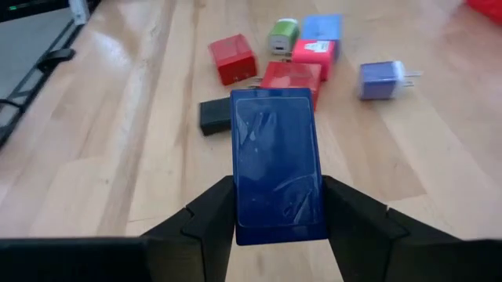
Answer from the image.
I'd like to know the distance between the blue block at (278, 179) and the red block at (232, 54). Roughly 22.4 cm.
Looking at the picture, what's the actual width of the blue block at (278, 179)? About 3.3 cm across.
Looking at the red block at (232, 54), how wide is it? It's about 4.2 cm across.
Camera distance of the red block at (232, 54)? Its depth is about 28.4 cm.
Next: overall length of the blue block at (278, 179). About 5.8 cm, I think.
